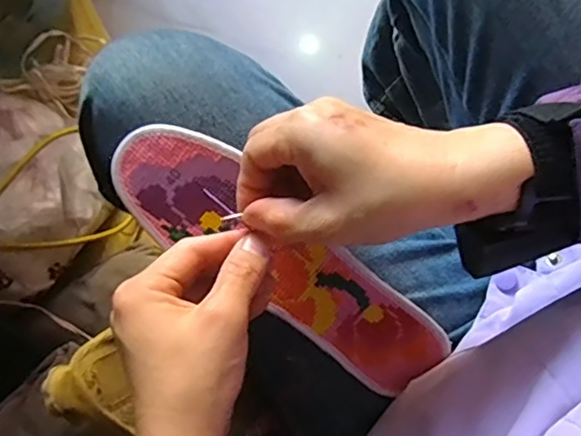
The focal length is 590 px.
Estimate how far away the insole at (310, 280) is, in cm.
36.2
